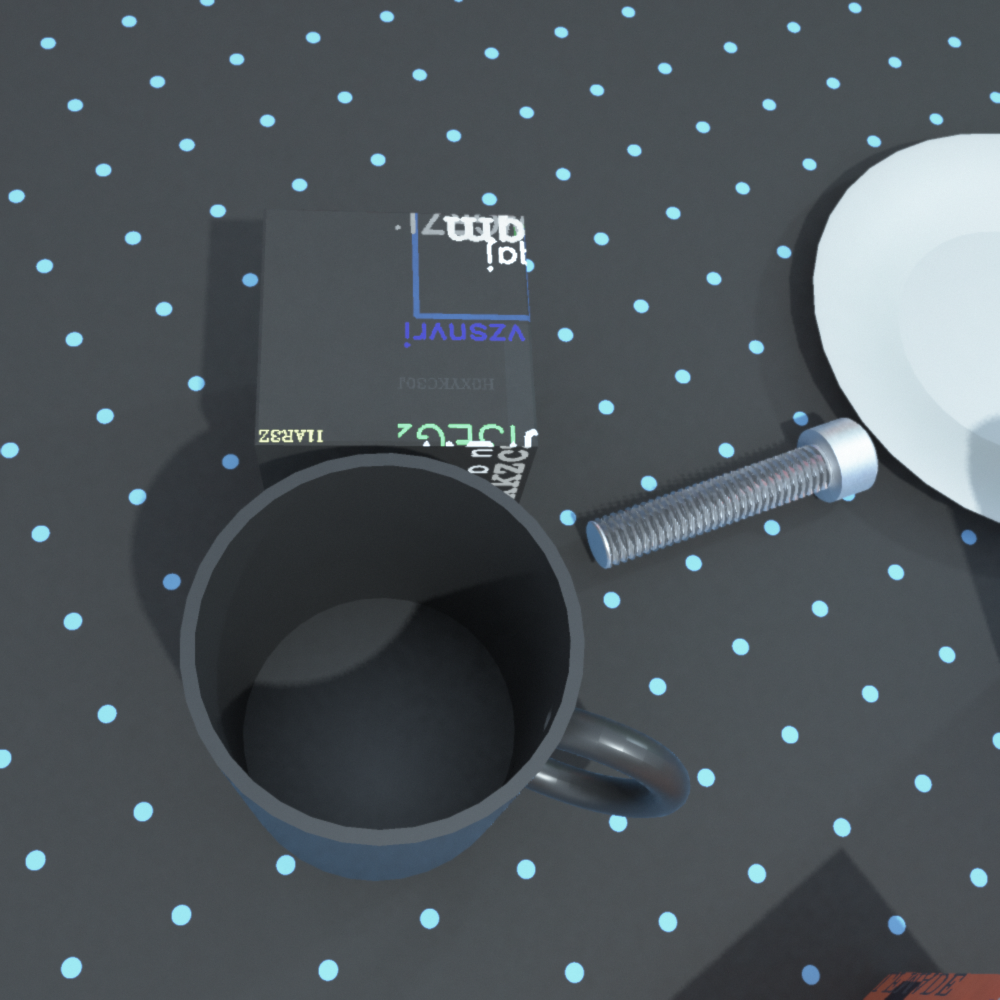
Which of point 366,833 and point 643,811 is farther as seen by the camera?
point 643,811

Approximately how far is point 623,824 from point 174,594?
150mm

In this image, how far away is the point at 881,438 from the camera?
0.37 m

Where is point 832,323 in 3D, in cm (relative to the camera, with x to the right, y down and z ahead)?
(11.3, -6.0, 38.7)

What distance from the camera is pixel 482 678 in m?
0.34

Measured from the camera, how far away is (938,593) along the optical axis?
1.213ft

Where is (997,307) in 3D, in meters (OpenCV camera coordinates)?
(0.179, -0.069, 0.410)

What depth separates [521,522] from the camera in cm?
25.1

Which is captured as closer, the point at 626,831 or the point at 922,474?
the point at 626,831

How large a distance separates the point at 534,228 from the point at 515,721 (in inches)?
7.02

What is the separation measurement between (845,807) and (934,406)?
14.1 cm

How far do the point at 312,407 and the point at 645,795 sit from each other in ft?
0.41

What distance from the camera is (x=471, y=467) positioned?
0.28 m

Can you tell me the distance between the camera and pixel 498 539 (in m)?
0.27

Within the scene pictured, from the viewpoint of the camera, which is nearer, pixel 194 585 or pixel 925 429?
pixel 194 585

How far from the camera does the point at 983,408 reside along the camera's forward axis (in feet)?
1.29

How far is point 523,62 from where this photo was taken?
17.10 inches
